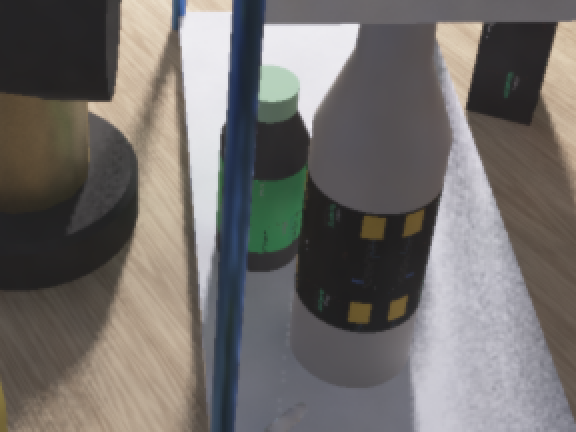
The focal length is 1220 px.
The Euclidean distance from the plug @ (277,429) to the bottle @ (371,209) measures 12.0 centimetres.
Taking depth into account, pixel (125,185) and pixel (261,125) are 10.4 centimetres apart.
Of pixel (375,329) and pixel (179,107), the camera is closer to pixel (375,329).
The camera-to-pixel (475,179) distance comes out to 72.9 centimetres.
